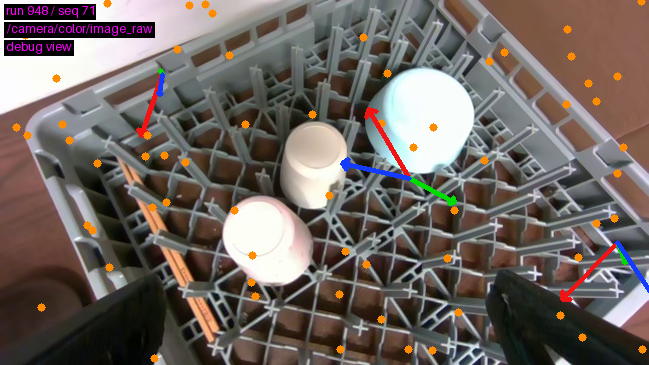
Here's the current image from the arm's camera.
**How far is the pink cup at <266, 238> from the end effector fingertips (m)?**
0.162 metres

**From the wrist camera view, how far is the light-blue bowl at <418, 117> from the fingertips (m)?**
0.277 metres

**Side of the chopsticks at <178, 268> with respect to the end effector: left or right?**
Left

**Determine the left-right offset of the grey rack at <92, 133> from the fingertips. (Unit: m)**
Left 0.250 metres

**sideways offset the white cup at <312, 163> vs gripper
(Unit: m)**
Left 0.009 metres

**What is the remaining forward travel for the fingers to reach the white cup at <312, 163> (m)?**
0.205 metres

